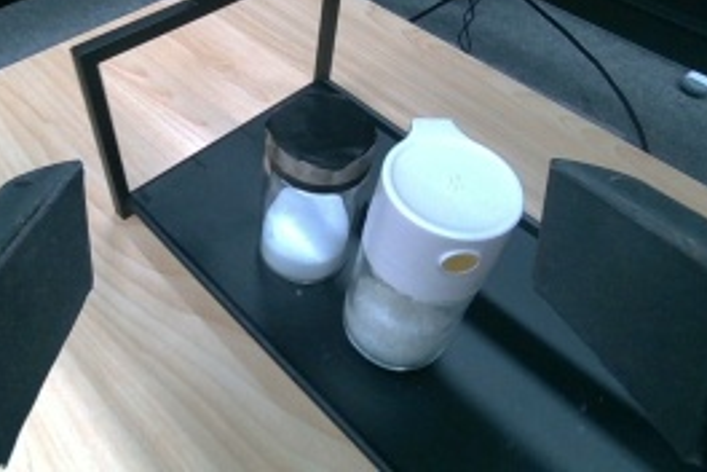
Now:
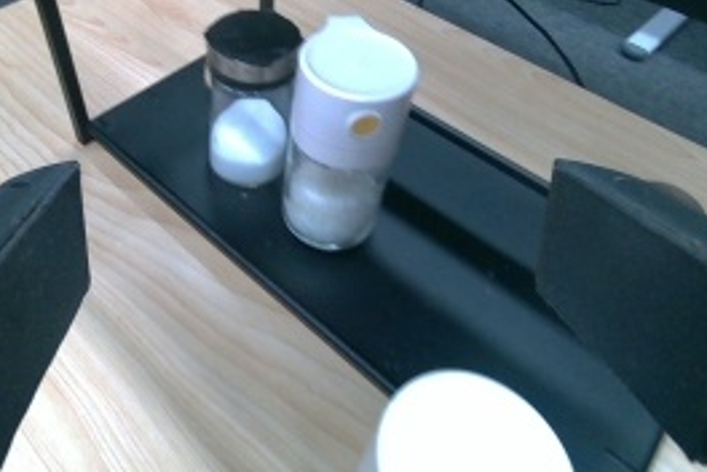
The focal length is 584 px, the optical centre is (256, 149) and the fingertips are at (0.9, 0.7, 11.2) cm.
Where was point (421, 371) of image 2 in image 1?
out of view
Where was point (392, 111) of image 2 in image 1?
[493, 246]
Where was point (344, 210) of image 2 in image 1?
[418, 336]
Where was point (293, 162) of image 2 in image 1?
[360, 271]
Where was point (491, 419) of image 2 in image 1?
out of view
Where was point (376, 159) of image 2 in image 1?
[464, 293]
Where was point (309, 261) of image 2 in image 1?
[371, 379]
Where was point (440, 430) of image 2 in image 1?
out of view
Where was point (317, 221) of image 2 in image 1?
[385, 342]
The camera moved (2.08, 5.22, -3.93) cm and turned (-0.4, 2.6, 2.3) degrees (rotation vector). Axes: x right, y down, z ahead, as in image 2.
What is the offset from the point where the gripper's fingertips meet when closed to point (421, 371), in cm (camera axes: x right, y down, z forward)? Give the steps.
Same point in image 1: out of view, so can't triangulate
Estimated depth ≈ 31.2 cm
Right of the camera = (x - centre x) · depth / focal length = (421 - 256) · 31.2 / 584 = 8.8 cm
Down from the camera = (y - centre y) · depth / focal length = (371 - 149) · 31.2 / 584 = 11.9 cm
Offset = (right, down, depth) - fingertips = (8.8, 11.9, 31.2) - (0.9, 0.7, 11.2) = (7.9, 11.2, 20.0) cm
If I closed now, would that point be between the fingertips? no
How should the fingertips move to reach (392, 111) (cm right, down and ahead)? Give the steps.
Same point in image 1: (493, 246)
Lens distortion: small
Corrected for the turn = (493, 246) rotated by (0.4, -2.6, -2.3) degrees = (466, 231)
Parallax in y = 231 - 111 = 120 px
Pixels from centre = 231 - 149 = 82 px
Depth = (focal length · move down - pixels from centre · move ahead) / parallax = (584 · 5.22 - 82 · (-3.93)) / 120 = (3048.48 - (-322.26)) / 120 = 3370.74 / 120 = 28.1 cm
Right of the camera = (x - centre x) · depth / focal length = (392 - 256) · 28.1 / 584 = 6.5 cm
Down from the camera = (y - centre y) · depth / focal length = (111 - 149) · 28.1 / 584 = -1.8 cm
Offset = (right, down, depth) - fingertips = (6.5, -1.8, 28.1) - (0.9, 0.7, 11.2) = (5.6, -2.5, 16.9) cm
If I closed now, would that point be between the fingertips? no
